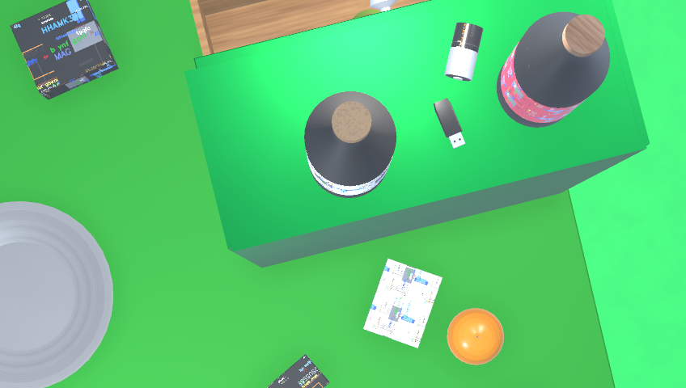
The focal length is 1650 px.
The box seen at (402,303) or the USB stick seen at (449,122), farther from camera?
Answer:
box
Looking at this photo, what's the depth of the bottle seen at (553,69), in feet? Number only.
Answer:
4.3
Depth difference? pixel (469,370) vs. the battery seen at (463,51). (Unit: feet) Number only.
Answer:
2.0
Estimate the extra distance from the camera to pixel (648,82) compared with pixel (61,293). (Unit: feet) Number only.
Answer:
2.6
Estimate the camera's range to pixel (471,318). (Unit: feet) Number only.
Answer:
6.8
